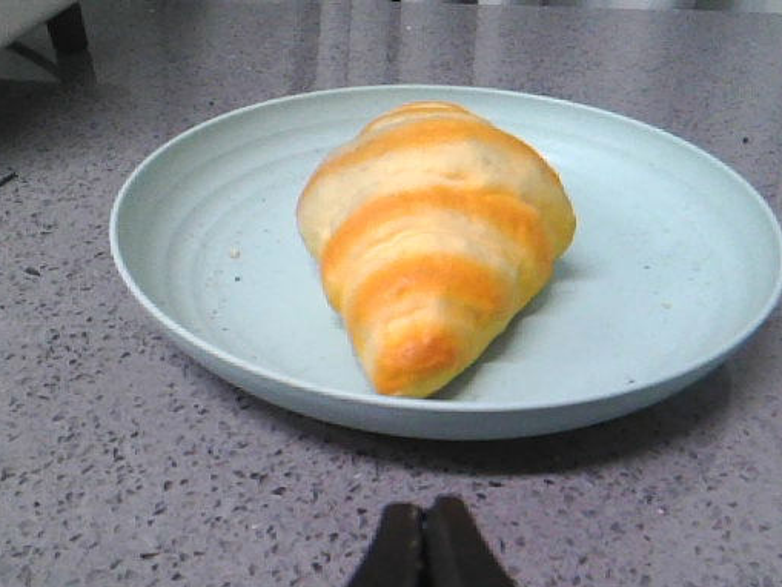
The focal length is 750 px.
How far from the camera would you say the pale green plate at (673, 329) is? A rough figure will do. About 0.22 metres
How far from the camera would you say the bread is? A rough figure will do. About 0.20 metres
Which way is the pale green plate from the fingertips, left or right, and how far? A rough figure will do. Right 0.07 metres
